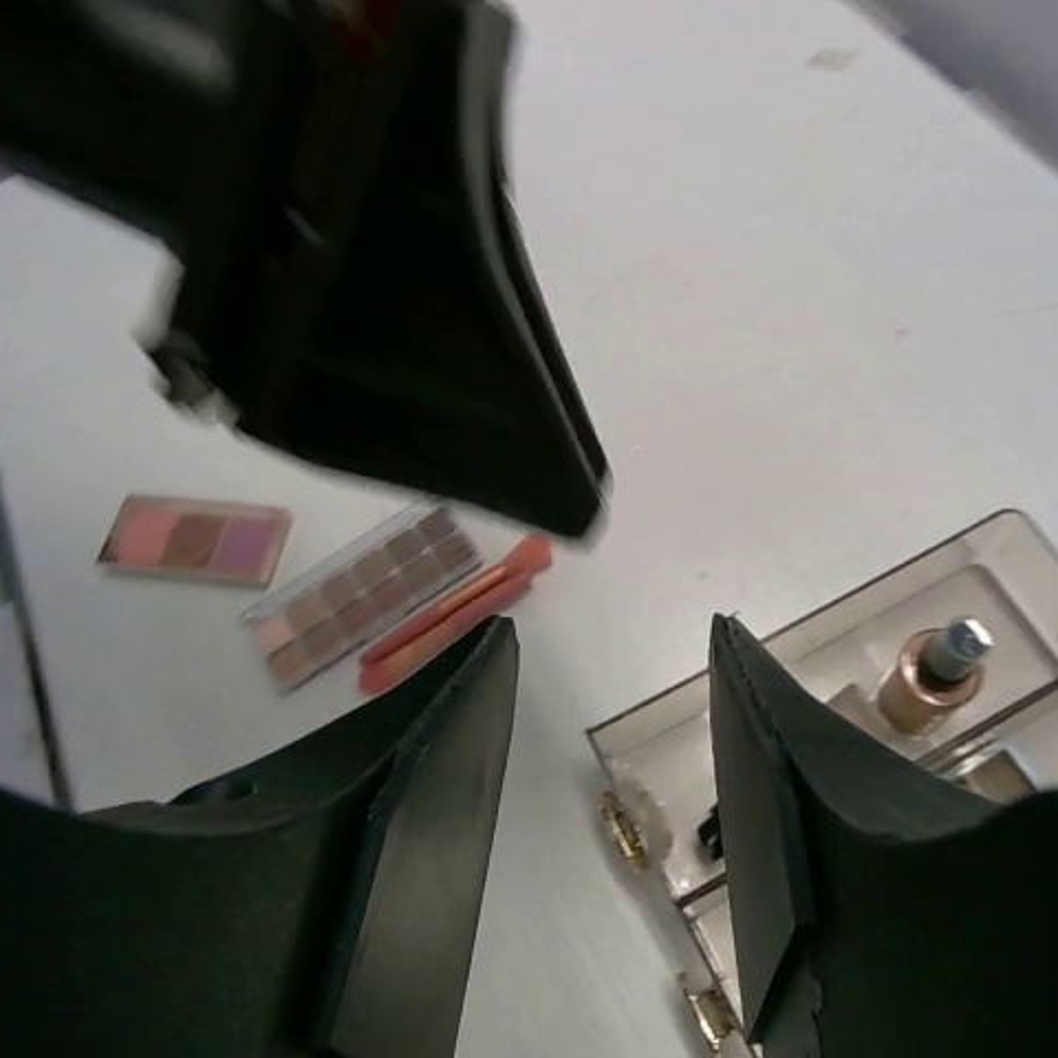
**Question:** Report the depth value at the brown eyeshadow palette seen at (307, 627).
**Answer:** 46.8 centimeters

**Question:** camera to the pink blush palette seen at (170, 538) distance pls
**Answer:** 49.8 centimeters

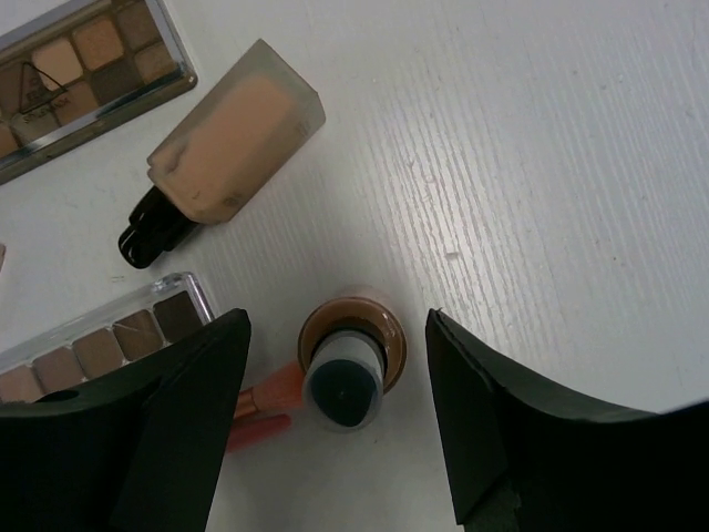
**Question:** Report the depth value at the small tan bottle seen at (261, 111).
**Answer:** 16.3 centimeters

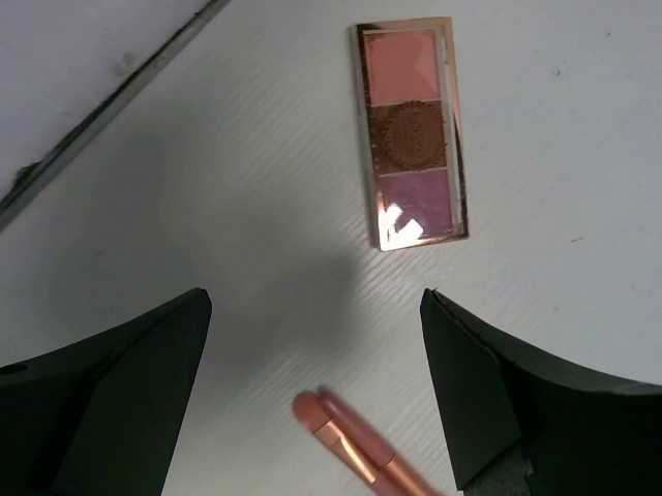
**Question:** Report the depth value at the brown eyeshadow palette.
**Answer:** 18.8 centimeters

